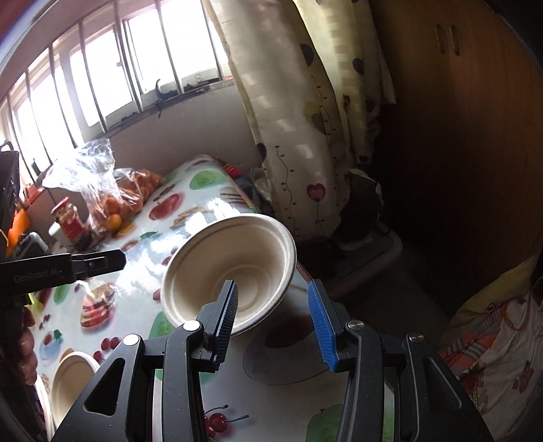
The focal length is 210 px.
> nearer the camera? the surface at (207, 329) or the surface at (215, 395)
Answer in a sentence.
Between the surface at (207, 329) and the surface at (215, 395), the one more in the foreground is the surface at (207, 329).
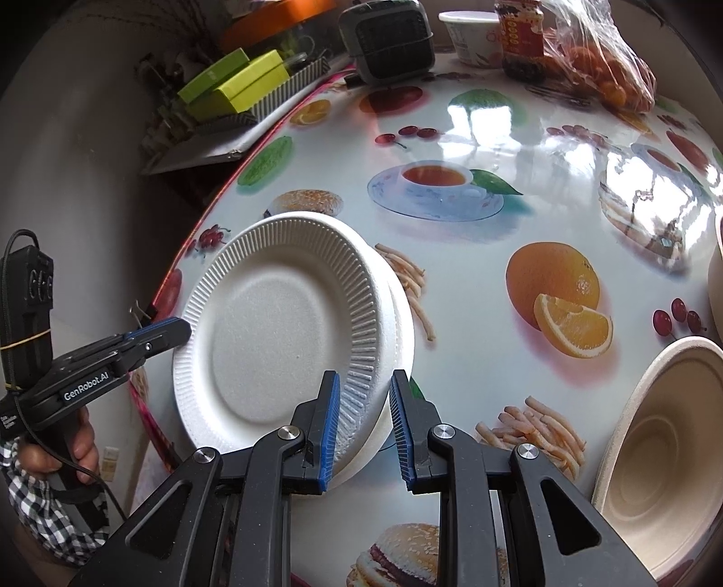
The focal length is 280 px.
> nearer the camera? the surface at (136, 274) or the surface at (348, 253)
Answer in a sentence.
Between the surface at (136, 274) and the surface at (348, 253), the one more in the foreground is the surface at (348, 253).
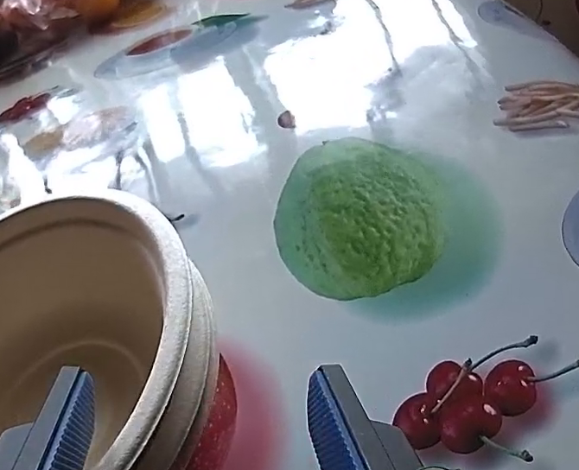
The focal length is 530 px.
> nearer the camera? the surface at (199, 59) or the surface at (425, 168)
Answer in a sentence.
Between the surface at (199, 59) and the surface at (425, 168), the one more in the foreground is the surface at (425, 168).
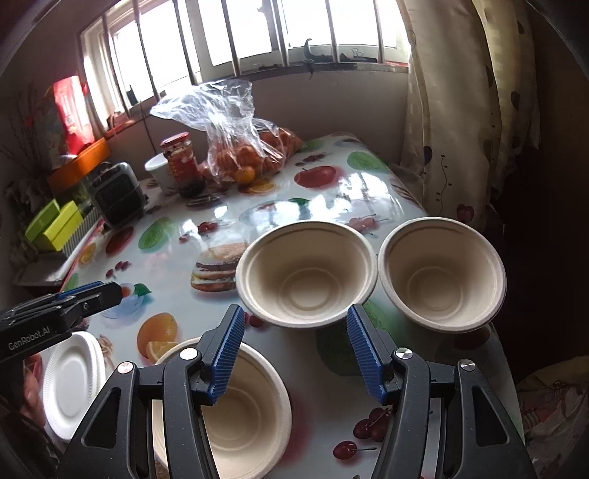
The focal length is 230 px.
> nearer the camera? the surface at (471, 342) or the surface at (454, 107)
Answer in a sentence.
Between the surface at (471, 342) and the surface at (454, 107), the one more in the foreground is the surface at (471, 342).
